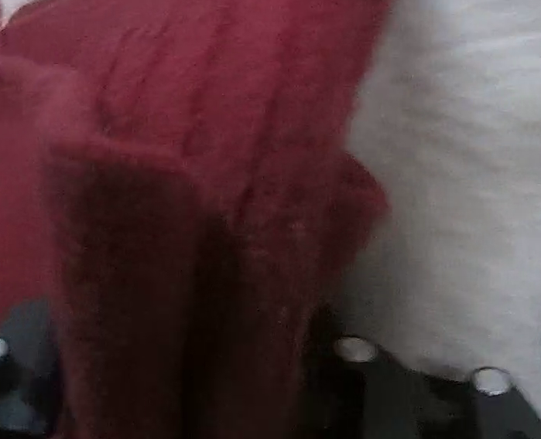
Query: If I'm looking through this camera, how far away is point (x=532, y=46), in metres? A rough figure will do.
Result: Looks like 0.08 m.
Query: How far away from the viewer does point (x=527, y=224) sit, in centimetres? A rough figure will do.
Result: Roughly 9 cm.
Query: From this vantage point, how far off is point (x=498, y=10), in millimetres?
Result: Looks like 86 mm.
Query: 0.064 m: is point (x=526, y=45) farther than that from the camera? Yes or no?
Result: yes
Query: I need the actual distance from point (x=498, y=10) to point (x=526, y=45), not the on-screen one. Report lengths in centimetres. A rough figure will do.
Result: approx 1 cm
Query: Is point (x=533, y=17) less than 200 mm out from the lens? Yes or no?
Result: yes
